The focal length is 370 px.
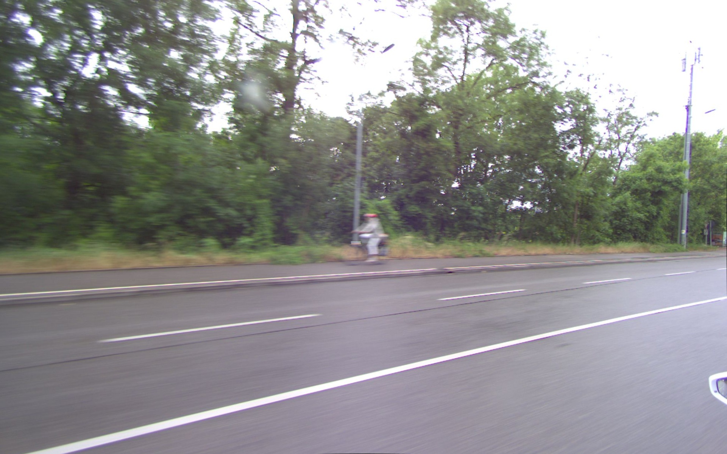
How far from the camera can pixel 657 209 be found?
3072 centimetres

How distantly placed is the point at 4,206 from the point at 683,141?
46035mm

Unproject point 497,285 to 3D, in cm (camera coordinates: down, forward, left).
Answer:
(142, 987, -348)

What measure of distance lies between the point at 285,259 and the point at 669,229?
4019cm

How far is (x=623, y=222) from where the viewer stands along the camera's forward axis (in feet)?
97.1

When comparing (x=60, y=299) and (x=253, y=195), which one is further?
(x=253, y=195)

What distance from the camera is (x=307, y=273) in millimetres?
10626

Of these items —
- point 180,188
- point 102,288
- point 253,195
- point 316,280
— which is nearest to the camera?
point 102,288

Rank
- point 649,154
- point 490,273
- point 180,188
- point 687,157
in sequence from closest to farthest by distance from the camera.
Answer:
point 490,273 → point 180,188 → point 649,154 → point 687,157

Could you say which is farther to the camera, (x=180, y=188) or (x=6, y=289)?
(x=180, y=188)

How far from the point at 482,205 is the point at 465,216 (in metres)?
2.89

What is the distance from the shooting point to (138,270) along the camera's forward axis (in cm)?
995

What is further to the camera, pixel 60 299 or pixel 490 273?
pixel 490 273

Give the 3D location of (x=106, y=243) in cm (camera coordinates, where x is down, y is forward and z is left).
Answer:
(41, 1134, 791)

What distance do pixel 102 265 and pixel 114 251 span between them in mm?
538

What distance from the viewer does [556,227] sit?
28121 millimetres

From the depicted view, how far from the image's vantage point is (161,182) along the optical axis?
12689 millimetres

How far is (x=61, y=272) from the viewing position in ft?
30.1

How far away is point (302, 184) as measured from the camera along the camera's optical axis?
16.2 metres

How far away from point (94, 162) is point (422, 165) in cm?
1371

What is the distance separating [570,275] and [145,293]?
12208 mm

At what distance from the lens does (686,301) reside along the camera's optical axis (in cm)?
831

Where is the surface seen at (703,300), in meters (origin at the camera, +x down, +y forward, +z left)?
(1.55, 8.45, -7.64)
